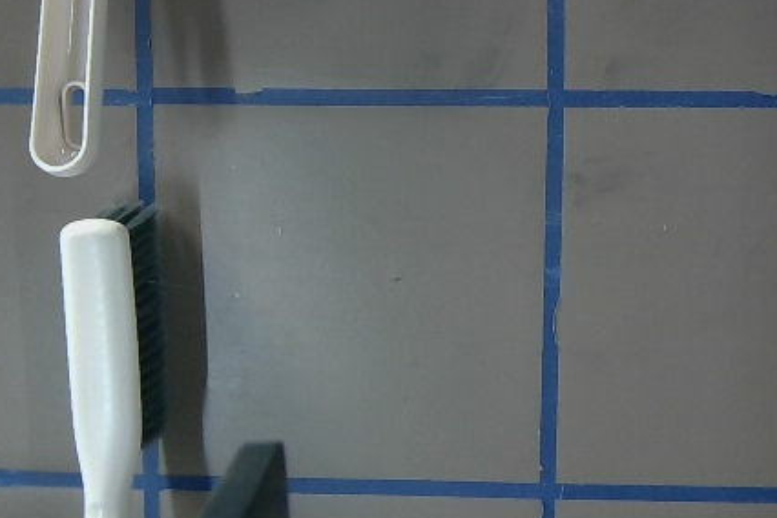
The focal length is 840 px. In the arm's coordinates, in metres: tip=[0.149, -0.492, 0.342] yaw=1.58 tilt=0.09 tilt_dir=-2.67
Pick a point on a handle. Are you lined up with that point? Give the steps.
Handle: at (70, 46)
Spot straight below the gripper: (523, 239)
Gap right in the image ≈ -0.236 m
Gap up in the image ≈ 0.113 m
Image right, in the arm's axes = (cos(yaw), sin(yaw)) = (cos(1.58), sin(1.58)) = (-0.009, 1.000)
Image up, in the arm's axes = (-sin(yaw), cos(yaw)) = (-1.000, -0.009)
Move = gap right × image right + gap up × image up = -0.236 × (-0.009, 1.000) + 0.113 × (-1.000, -0.009) = (-0.111, -0.237) m
New position = tip + move = (0.149, -0.492) + (-0.111, -0.237) = (0.038, -0.729) m
Distance to move = √((-0.111)² + (-0.237)²) = 0.262 m
Lined up (within 0.02 m)? 0.262 ≥ 0.02, so no
